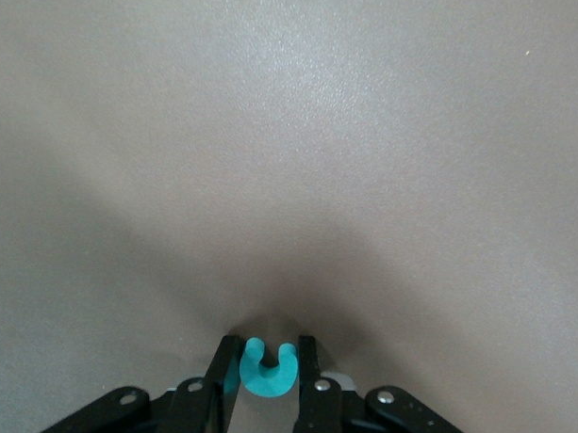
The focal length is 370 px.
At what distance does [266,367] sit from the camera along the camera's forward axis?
153mm

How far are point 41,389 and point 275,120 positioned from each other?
0.504 ft

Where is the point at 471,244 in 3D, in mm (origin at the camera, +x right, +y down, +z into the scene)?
(75, 11, 149)

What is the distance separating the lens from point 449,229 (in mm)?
149

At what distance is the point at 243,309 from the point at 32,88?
122mm

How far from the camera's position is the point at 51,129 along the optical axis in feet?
0.48

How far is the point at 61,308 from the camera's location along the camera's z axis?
6.06 inches

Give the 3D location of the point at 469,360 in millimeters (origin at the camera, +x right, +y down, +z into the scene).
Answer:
(77, 62, 155)

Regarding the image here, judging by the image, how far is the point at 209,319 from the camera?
0.15m

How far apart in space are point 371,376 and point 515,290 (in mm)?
71

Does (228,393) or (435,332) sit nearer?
(228,393)

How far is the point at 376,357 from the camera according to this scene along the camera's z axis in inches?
6.11

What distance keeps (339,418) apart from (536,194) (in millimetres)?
118

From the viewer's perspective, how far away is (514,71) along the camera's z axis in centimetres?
14.1

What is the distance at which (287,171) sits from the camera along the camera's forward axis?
147 millimetres

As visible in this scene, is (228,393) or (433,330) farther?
(433,330)

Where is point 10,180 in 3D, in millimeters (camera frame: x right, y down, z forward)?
(-113, -15, 148)

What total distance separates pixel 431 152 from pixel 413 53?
39 millimetres

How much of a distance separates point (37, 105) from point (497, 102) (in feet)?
0.60

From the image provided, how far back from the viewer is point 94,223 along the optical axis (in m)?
0.15
